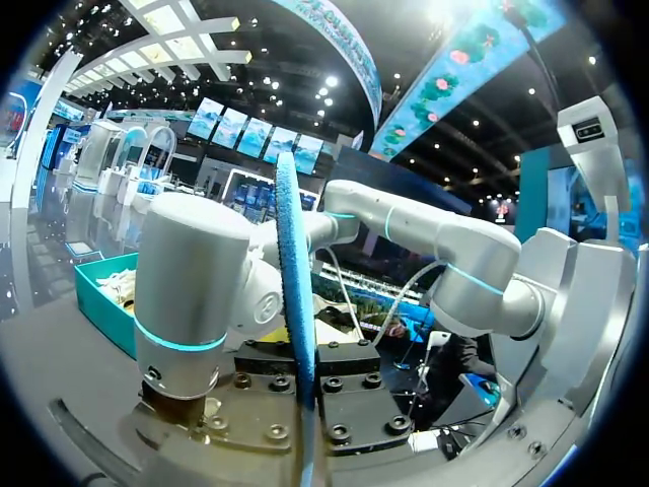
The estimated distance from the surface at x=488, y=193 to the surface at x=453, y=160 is 1.87m.
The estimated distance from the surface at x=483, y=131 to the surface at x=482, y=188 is 2.54m.
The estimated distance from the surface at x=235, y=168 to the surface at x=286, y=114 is 2.39m.
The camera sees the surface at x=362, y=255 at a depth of 2.45m.
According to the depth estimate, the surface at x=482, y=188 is 5.30m from the camera.
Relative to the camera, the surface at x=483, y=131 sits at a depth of 3.40m.
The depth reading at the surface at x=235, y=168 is 5.95m.
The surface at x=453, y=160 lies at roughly 5.01m from the camera.
